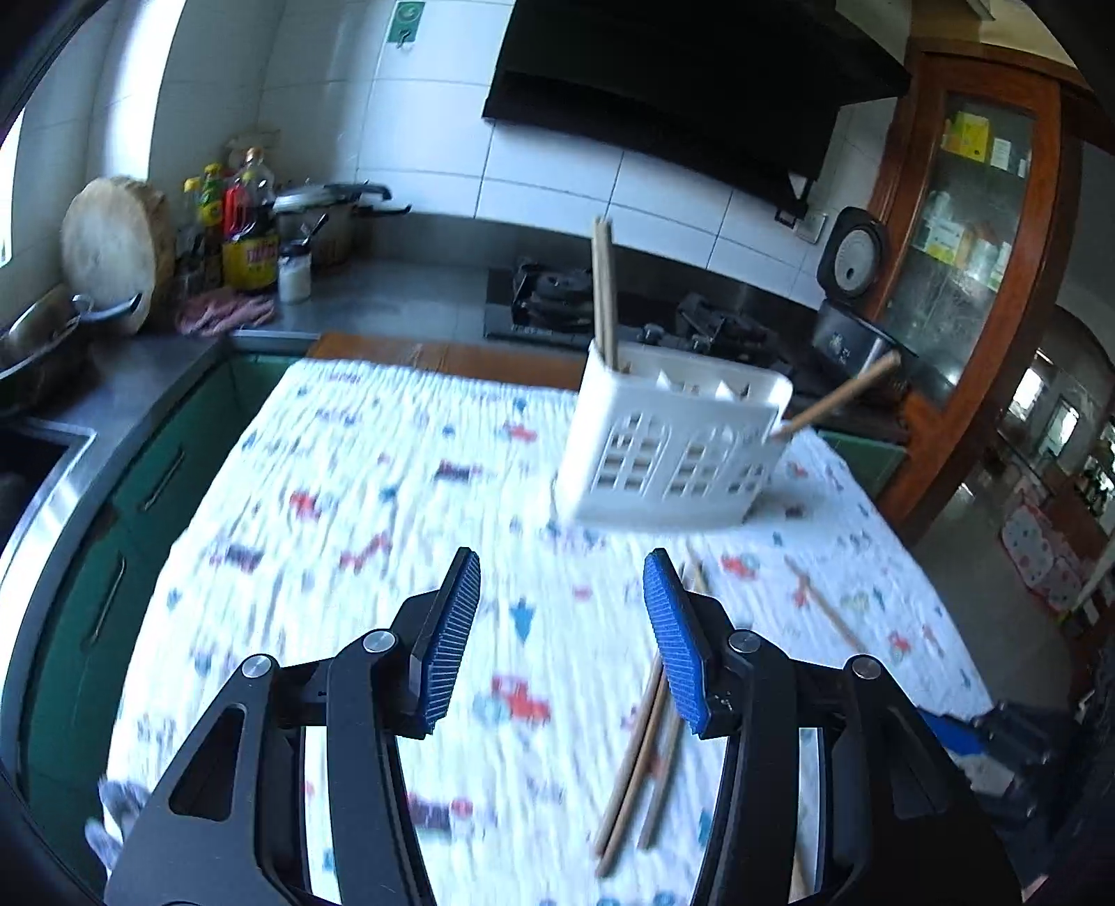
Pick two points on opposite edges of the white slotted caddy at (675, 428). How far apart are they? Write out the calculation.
Physical span ≈ 15.5 cm
Edge pixels: (660, 529), (688, 352)
Apparent span = √((688 - 660)² + (529 - 352)²) = 179 px
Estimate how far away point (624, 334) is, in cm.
82.7
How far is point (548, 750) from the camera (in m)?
0.206
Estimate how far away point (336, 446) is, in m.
0.370
